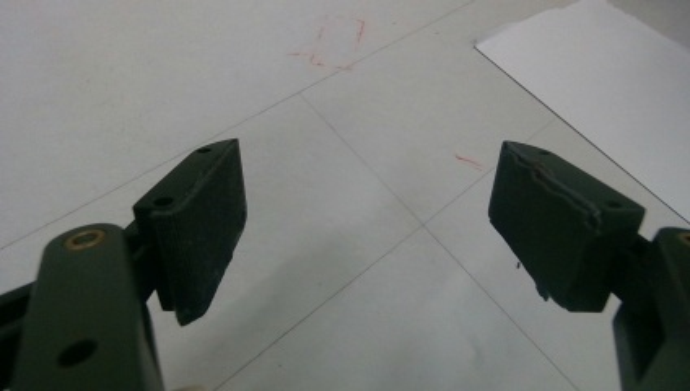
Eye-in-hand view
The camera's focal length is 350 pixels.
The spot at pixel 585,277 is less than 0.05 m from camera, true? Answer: No
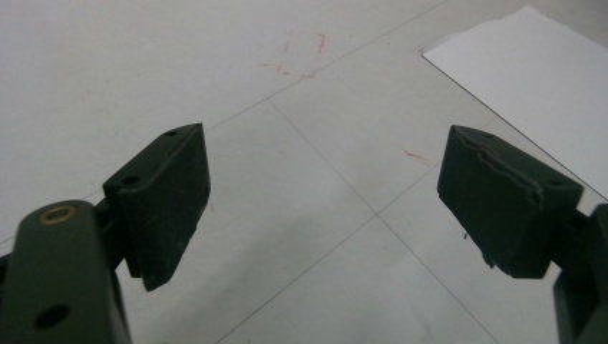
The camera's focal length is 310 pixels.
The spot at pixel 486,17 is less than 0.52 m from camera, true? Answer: Yes
